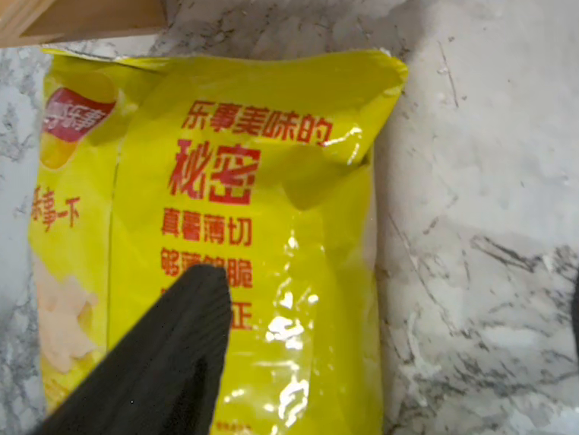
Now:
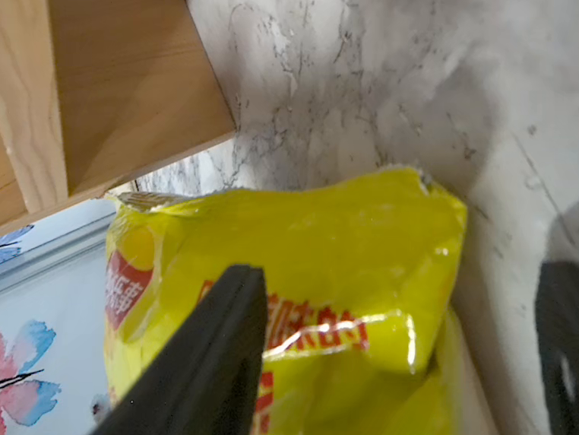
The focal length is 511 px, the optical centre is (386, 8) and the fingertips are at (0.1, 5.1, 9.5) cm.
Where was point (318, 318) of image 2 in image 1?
[302, 120]
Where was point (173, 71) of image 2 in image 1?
out of view
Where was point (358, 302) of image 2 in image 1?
[328, 115]
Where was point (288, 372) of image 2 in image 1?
[276, 151]
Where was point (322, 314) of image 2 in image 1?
[305, 118]
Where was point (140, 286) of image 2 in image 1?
[102, 112]
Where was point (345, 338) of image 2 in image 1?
[314, 137]
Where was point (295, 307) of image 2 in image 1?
[284, 114]
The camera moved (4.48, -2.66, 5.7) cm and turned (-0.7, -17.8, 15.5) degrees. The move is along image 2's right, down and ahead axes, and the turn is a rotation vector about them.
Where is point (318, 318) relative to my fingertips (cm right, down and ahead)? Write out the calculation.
Same point in image 1: (302, 120)
Lens distortion: small
With the camera's turn undone = (302, 120) rotated by (0.7, 17.8, -15.5) degrees = (493, 111)
Shift in y = 111 - 318 = -207 px
Pixels from centre = 111 - 8 = 103 px
Depth = (focal length × move down - pixels from centre × move ahead) / shift = (511 × (-2.66) - 103 × 5.7) / (-207) = (-1359.26 - 587.1) / (-207) = -1946.36 / (-207) = 9.4 cm
Right of the camera ≈ -1.3 cm
Down from the camera ≈ 5.3 cm
Offset = (right, down, depth) - fingertips = (-1.3, 5.3, 9.4) - (0.1, 5.1, 9.5) = (-1.4, 0.2, -0.1) cm
Would closing now pinch that exact spot? yes
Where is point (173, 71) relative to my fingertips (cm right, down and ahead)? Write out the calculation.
Same point in image 1: out of view, so can't triangulate
Estimated depth ≈ 23.0 cm
Right of the camera = (x - centre x) × depth / focal length = (173 - 386) × 23.0 / 511 = -9.6 cm
Down from the camera = (y - centre y) × depth / focal length = (71 - 8) × 23.0 / 511 = 2.8 cm
Offset = (right, down, depth) - fingertips = (-9.6, 2.8, 23.0) - (0.1, 5.1, 9.5) = (-9.7, -2.3, 13.5) cm
Would closing now pinch that exact spot? no
